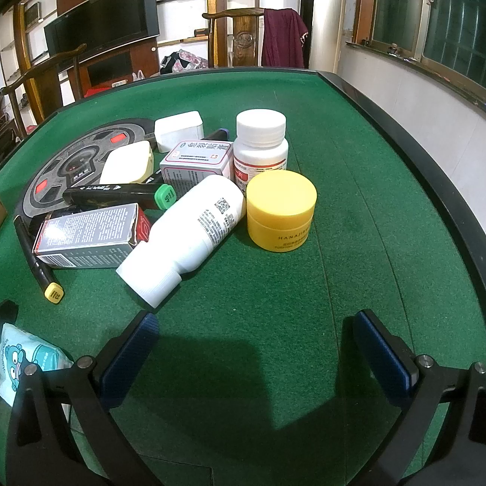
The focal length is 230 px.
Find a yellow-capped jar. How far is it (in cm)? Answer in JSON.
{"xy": [281, 198], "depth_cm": 12.2}
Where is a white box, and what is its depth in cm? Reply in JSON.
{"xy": [180, 127], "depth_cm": 19.9}
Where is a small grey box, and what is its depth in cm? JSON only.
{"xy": [98, 238], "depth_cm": 11.2}
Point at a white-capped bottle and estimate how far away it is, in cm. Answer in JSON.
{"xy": [196, 223], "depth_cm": 11.4}
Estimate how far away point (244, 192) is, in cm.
15.2
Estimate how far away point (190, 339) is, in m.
0.109
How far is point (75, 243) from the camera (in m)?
0.110
